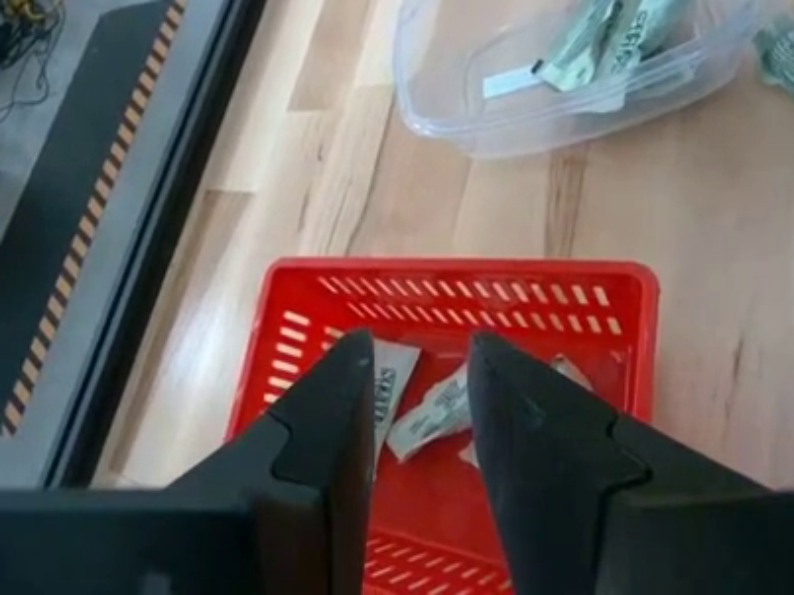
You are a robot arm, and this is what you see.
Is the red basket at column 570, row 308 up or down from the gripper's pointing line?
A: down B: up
A: down
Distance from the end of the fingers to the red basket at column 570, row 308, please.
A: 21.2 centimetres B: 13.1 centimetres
B: 13.1 centimetres
